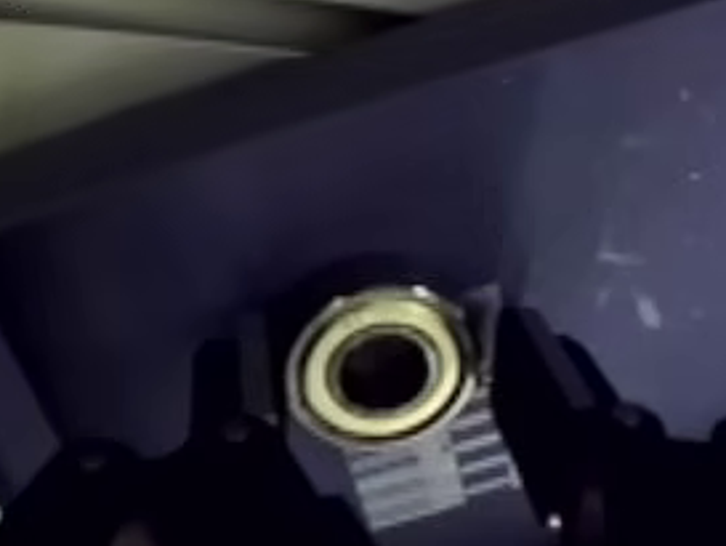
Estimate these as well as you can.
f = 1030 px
Operator: What's the distance from my viewpoint to the point at x=400, y=254 in centimetres?
Robot: 17.7
Operator: At what distance from the camera does the point at x=347, y=326 appear in centimetres?
Robot: 17.2
Operator: How long would a straight line from the point at x=400, y=254 to the point at x=107, y=86 be in centimetres?
Robot: 5.7
